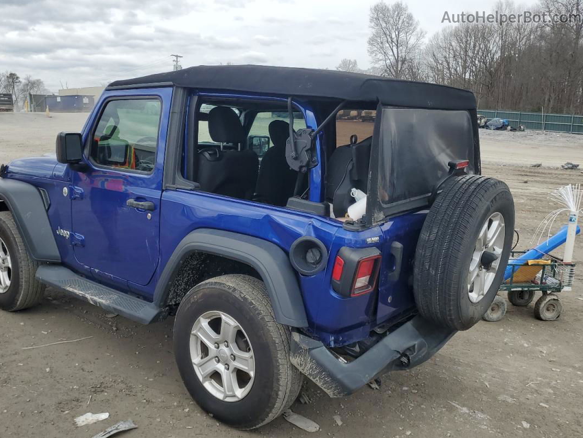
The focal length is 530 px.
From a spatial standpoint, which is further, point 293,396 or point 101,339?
point 101,339

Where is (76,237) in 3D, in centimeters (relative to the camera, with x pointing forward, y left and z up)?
(398, 163, -14)

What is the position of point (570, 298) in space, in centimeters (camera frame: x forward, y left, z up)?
(566, -290, -83)

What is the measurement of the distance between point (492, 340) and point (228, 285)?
2719mm

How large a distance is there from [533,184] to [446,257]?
1168 cm

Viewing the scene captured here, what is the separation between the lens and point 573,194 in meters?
5.05

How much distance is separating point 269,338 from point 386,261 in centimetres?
74

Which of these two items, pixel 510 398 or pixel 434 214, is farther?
pixel 510 398

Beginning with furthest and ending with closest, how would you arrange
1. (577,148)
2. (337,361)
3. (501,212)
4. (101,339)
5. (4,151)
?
(577,148), (4,151), (101,339), (501,212), (337,361)

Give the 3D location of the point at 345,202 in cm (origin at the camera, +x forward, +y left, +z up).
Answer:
(299, -30, 9)

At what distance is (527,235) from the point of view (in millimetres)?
8109

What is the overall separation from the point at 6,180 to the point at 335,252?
10.7 feet

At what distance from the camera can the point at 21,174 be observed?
14.5 ft

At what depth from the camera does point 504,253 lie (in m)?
3.48

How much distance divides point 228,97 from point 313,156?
27.0 inches

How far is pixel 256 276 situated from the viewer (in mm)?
3234

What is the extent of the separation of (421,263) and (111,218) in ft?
6.86

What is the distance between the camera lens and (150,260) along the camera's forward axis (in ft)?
11.2

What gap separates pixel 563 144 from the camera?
30.5m

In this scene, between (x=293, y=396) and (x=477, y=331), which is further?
(x=477, y=331)

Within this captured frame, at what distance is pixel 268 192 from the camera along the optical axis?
3.70m

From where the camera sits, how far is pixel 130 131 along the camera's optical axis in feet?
12.2

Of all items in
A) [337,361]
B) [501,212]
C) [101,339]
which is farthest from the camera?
[101,339]
